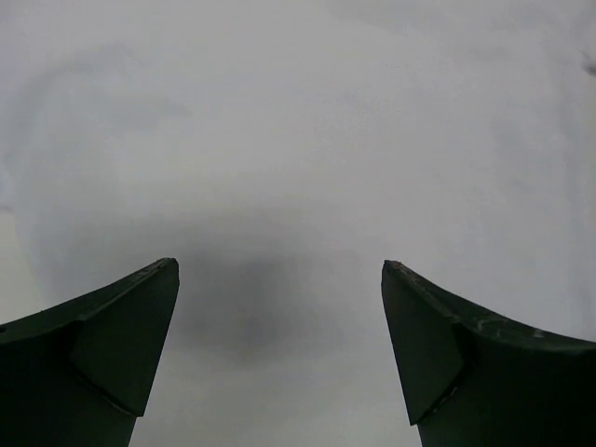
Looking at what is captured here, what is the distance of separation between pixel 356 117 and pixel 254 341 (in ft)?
0.61

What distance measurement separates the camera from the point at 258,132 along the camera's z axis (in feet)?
0.85

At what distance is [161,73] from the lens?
9.51 inches

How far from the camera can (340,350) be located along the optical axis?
297 mm

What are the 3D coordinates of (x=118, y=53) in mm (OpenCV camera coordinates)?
(-112, -112, 234)

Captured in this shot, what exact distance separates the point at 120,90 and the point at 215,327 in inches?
6.95

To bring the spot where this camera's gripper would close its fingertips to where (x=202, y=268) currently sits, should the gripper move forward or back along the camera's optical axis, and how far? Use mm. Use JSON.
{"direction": "forward", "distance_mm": 115}

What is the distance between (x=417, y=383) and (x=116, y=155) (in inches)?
8.86

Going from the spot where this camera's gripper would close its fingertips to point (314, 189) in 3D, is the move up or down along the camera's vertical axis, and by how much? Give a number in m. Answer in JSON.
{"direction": "up", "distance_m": 0.045}

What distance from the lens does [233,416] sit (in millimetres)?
285

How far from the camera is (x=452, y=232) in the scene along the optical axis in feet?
1.00

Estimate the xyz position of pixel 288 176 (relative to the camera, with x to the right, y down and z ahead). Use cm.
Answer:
(-0.2, -3.7, 26.9)

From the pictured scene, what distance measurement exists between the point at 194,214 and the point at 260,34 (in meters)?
0.13

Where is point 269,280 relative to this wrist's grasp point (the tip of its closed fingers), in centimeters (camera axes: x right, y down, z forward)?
(-1.1, 2.4, 12.7)

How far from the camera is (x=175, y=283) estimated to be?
14.9 cm

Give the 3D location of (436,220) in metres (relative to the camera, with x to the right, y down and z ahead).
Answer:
(0.120, -0.006, 0.301)

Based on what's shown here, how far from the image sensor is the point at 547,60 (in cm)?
30.5

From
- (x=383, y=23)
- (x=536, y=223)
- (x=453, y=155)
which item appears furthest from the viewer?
(x=536, y=223)

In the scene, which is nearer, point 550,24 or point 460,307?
point 460,307

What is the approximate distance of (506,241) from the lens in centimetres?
32.0

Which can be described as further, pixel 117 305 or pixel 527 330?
pixel 117 305

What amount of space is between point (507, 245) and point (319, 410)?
217mm

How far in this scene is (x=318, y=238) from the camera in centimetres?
28.1

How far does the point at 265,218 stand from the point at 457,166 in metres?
0.16

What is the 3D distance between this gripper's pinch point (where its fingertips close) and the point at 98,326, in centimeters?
7.3

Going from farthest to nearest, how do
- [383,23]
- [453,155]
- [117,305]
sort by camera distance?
[453,155]
[383,23]
[117,305]
